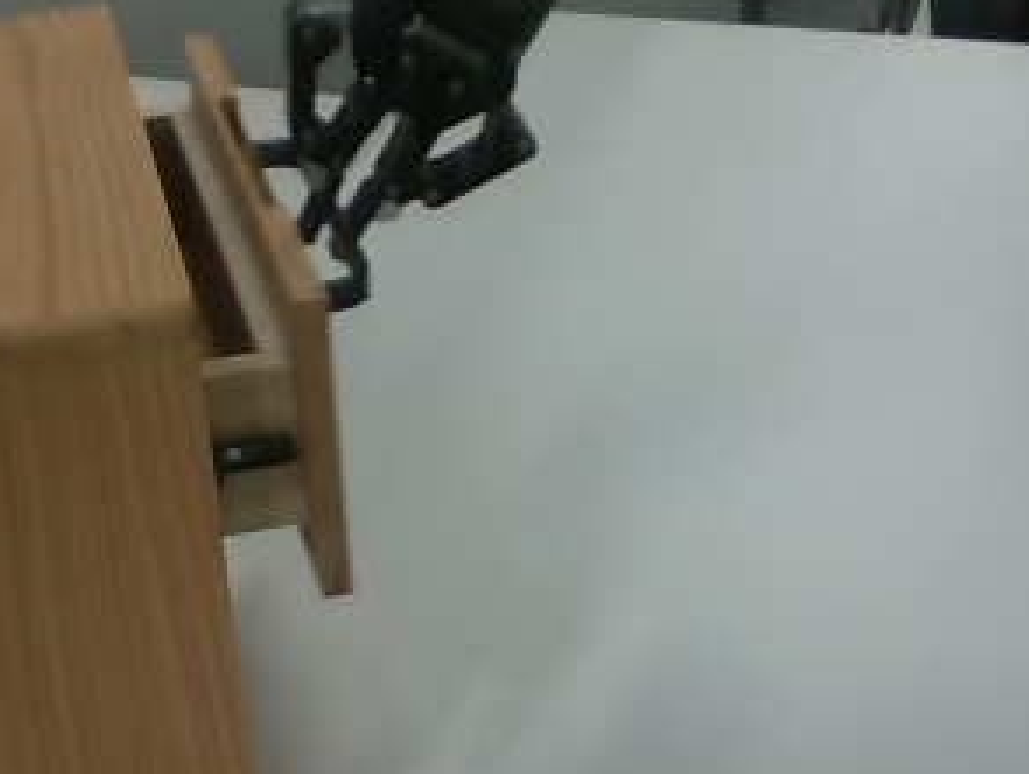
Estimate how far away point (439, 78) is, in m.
0.96
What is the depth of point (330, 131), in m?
0.97
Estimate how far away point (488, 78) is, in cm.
96.1
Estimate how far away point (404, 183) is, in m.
0.98
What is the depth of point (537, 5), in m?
0.92
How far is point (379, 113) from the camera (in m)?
0.96
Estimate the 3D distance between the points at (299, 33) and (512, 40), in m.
0.09
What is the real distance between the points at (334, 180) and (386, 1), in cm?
8.6
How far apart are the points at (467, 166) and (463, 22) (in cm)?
8.1
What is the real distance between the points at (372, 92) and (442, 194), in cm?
6.3
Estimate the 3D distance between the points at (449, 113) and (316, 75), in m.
0.06
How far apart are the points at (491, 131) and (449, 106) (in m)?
0.03
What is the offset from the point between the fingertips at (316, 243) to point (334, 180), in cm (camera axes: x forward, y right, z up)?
-2.9, 0.9, 2.4
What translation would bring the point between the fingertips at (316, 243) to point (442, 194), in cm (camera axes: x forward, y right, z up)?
-2.0, 5.9, 1.9
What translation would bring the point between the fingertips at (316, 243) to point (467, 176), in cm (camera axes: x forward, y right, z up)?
-2.4, 7.0, 2.7
